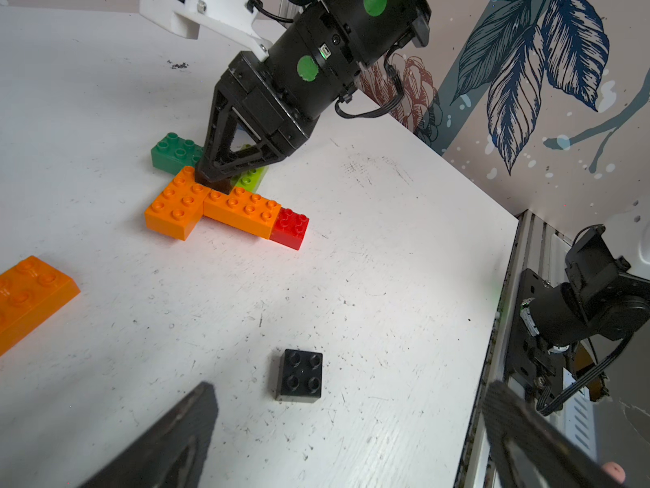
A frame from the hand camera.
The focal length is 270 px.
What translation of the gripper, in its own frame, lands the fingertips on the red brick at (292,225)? 57 mm left, 25 mm down, 188 mm forward
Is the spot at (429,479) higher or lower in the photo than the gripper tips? lower
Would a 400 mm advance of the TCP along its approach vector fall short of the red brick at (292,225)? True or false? false
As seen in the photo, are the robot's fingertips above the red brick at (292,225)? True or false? false
